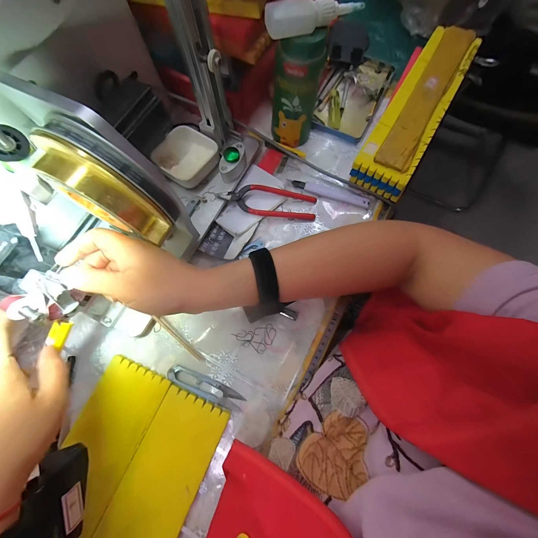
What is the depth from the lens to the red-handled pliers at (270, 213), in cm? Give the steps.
Opposite edges: (219, 198), (315, 214)
True size across the view ~ 14.9 cm
Apparent size = sqrt((315 - 219)**2 + (214 - 198)**2) = 97 px
Focal length ~ 240 px
Depth = focal length * true size / apparent size = 240 * 14.9 / 97 = 36.9 cm
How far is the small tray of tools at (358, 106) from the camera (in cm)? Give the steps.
Opposite edges: (366, 58), (335, 136)
True size across the view ~ 15.3 cm
Apparent size = sqrt((366 - 335)**2 + (136 - 58)**2) = 84 px
Depth = focal length * true size / apparent size = 240 * 15.3 / 84 = 43.7 cm
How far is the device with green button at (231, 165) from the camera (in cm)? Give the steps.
Opposite edges: (232, 144), (232, 182)
True size across the view ~ 5.6 cm
Apparent size = 182 - 144 = 38 px
Depth = focal length * true size / apparent size = 240 * 5.6 / 38 = 35.4 cm
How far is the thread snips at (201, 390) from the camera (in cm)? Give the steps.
Opposite edges: (167, 372), (240, 409)
True size across the view ~ 10.2 cm
Apparent size = sqrt((240 - 167)**2 + (409 - 372)**2) = 82 px
Depth = focal length * true size / apparent size = 240 * 10.2 / 82 = 29.9 cm
